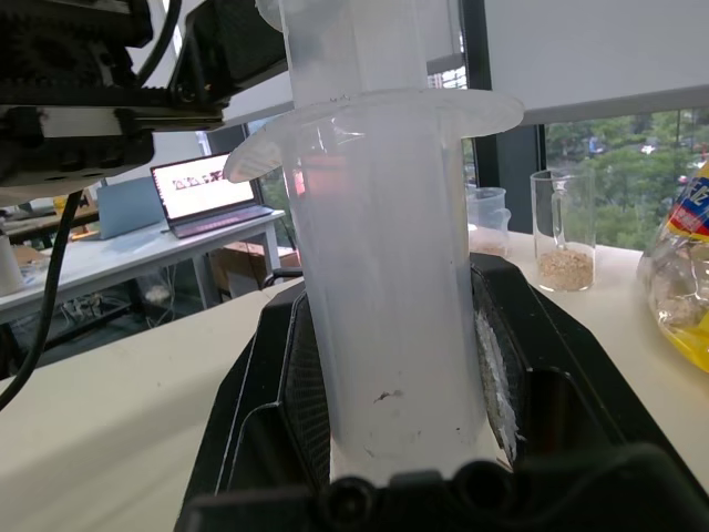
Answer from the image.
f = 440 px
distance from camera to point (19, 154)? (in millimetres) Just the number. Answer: 124
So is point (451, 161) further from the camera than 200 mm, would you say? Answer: no
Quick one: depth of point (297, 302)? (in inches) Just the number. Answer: 3.3
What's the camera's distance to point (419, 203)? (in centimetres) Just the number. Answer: 7.4
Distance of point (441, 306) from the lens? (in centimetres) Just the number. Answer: 7.8
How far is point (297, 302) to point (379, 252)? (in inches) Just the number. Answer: 0.8
